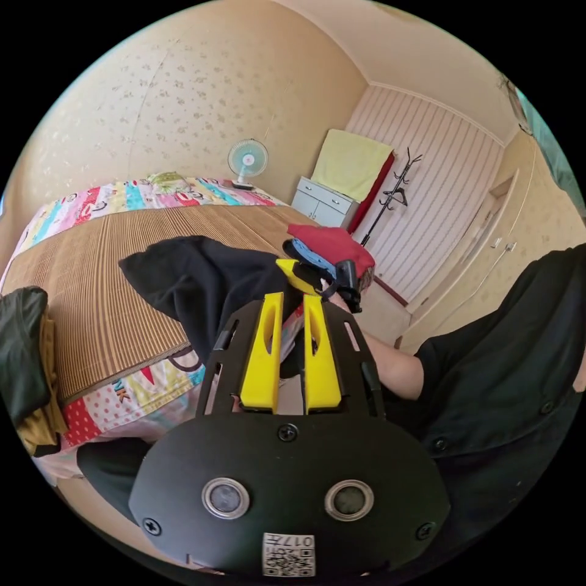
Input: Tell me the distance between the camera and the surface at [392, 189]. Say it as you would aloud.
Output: One hundred eighty-six centimetres
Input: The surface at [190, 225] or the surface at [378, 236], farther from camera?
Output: The surface at [378, 236]
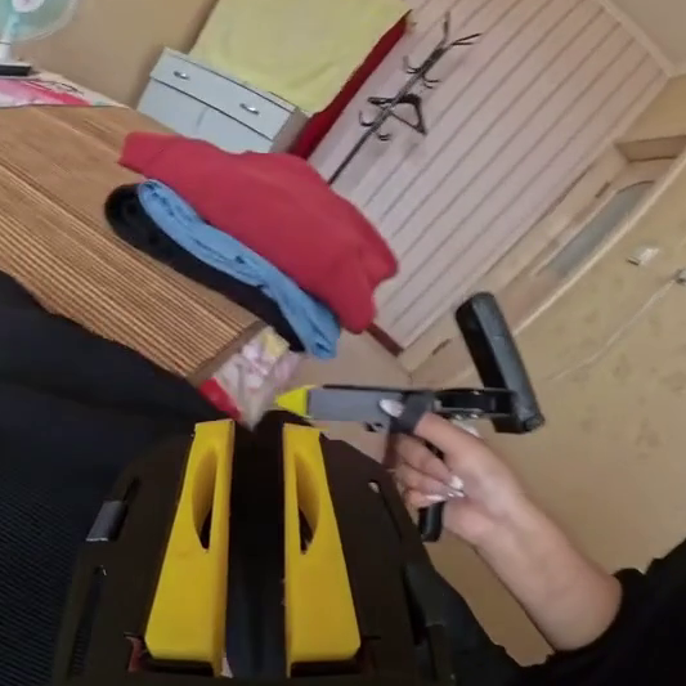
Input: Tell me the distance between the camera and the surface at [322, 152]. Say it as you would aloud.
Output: Two hundred sixteen centimetres
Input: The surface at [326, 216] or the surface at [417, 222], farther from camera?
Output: The surface at [417, 222]
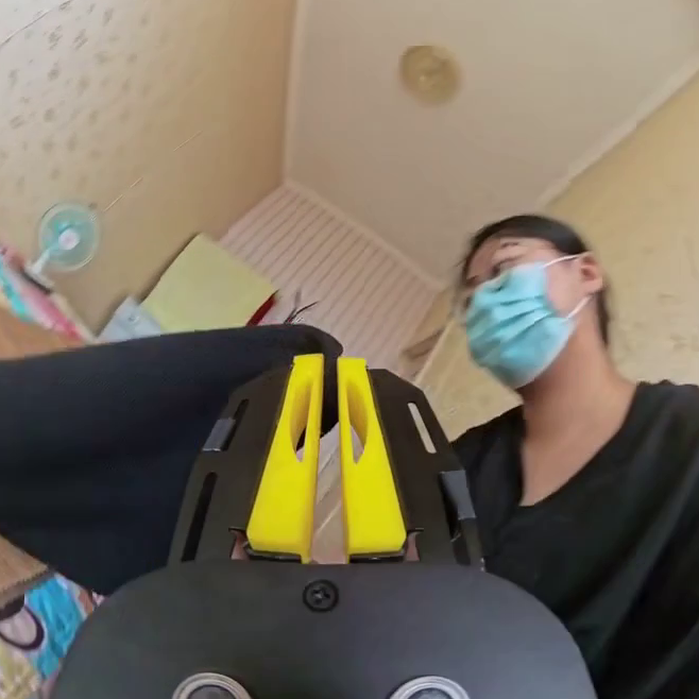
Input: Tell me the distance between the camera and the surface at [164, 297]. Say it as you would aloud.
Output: Two hundred thirty-two centimetres
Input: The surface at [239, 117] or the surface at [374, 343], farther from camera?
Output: The surface at [374, 343]
